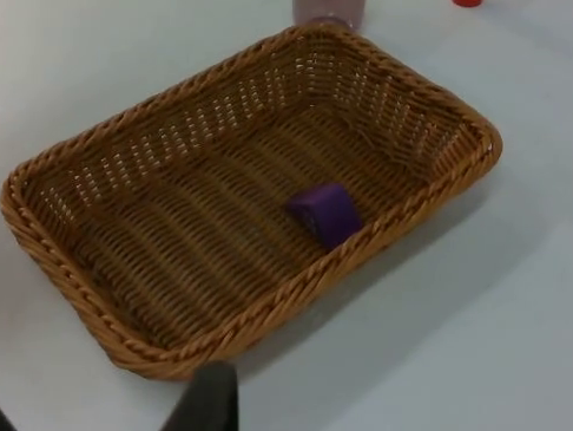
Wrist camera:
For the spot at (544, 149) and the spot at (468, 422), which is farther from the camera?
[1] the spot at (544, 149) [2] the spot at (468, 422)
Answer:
[1]
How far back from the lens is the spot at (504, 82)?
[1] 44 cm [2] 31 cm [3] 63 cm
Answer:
[3]
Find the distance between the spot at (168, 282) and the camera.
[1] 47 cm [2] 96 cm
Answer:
[1]
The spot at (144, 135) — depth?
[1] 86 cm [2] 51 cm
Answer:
[2]
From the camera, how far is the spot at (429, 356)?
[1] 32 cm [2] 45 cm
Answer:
[2]
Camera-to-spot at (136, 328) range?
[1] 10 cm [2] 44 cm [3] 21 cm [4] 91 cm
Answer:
[2]
